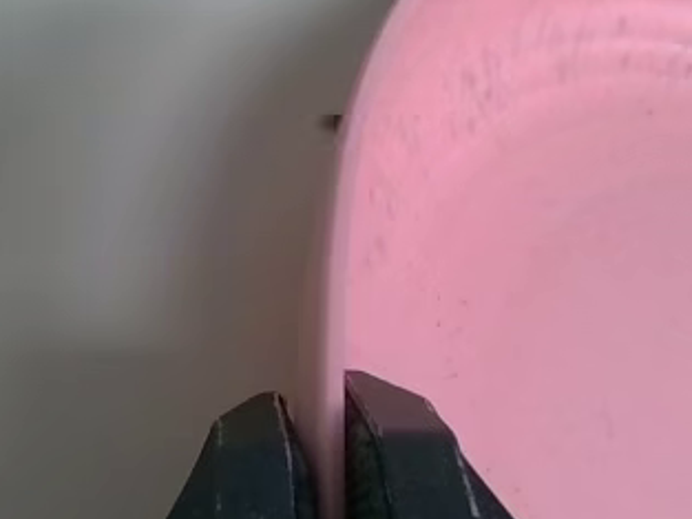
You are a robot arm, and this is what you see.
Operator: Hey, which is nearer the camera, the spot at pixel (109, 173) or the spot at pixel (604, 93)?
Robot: the spot at pixel (109, 173)
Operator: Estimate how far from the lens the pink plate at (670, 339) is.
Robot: 14.0 centimeters
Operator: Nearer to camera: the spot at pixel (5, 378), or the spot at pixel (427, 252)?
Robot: the spot at pixel (5, 378)
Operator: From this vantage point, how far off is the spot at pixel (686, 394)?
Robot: 13.6 centimeters
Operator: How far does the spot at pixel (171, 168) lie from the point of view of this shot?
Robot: 12.8 centimeters
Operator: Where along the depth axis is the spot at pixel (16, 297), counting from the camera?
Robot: 10.8 centimeters
